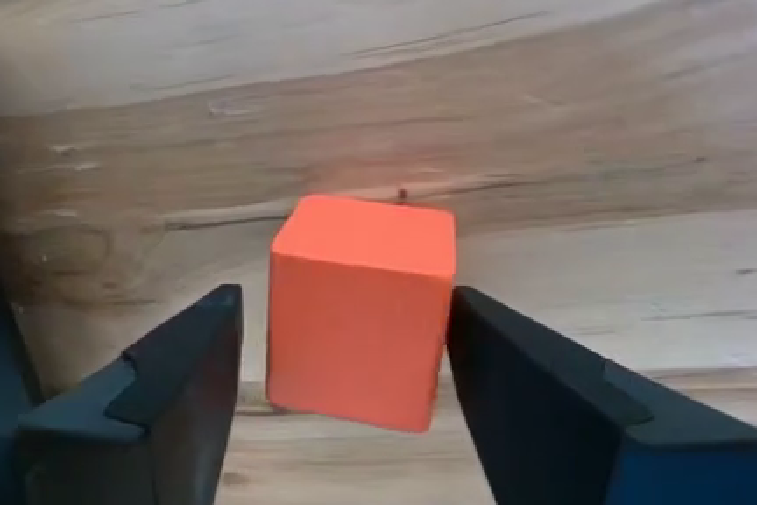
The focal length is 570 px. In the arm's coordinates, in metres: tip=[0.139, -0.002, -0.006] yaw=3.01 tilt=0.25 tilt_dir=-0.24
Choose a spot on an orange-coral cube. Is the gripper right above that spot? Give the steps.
Orange-coral cube: pixel (361, 307)
Spot straight below the gripper: (354, 314)
Error right in the picture ~ 0.004 m
Error up in the picture ~ 0.009 m
Picture right, in the arm's axes = (cos(yaw), sin(yaw)) = (cos(3.01), sin(3.01)) = (-0.991, 0.131)
Picture up, in the arm's axes = (-sin(yaw), cos(yaw)) = (-0.131, -0.991)
Move = error right * picture right + error up * picture up = 0.004 * (-0.991, 0.131) + 0.009 * (-0.131, -0.991) = (-0.005, -0.008) m
Target = tip + move = (0.139, -0.002) + (-0.005, -0.008) = (0.134, -0.010) m
Distance to move = sqrt((-0.005)**2 + (-0.008)**2) = 0.009 m
Lined up (within 0.02 m)? 0.009 < 0.02, so yes
